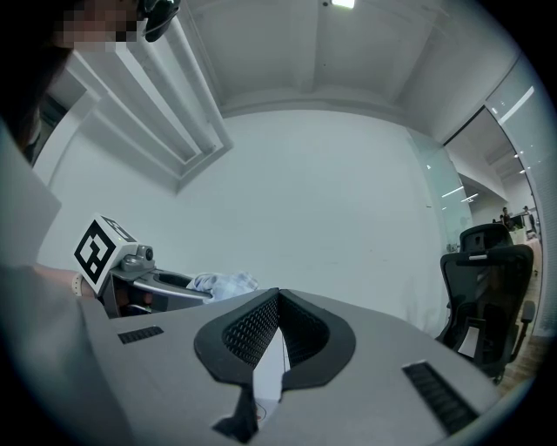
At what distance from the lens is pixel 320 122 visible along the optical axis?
106.7cm

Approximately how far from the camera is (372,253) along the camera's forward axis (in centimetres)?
78.2

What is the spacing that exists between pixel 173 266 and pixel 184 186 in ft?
2.251

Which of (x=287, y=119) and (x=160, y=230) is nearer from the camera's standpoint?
(x=160, y=230)

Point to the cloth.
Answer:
(225, 283)

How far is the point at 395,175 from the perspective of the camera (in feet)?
2.950

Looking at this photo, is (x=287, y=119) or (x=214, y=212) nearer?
(x=214, y=212)

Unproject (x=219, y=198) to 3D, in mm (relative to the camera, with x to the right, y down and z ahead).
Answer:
(-460, -189, 952)

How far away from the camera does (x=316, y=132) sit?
3.400 feet

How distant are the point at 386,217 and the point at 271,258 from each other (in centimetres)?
89.8

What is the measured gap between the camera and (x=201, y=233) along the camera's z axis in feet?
2.957

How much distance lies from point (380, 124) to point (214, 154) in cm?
179.9

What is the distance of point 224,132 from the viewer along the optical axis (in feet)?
2.923

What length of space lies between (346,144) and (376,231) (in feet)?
2.577

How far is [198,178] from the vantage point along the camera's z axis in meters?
1.014

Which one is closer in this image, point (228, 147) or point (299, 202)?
point (299, 202)

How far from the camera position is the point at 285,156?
99.2 centimetres

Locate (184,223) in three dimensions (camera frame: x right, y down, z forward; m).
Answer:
(-0.764, 0.006, 0.930)
